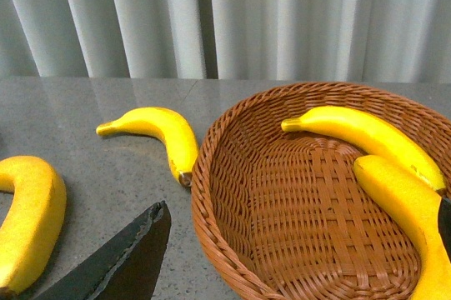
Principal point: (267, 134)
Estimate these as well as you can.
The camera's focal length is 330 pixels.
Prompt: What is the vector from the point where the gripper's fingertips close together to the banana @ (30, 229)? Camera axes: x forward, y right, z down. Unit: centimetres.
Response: 15.7, -19.4, 5.3

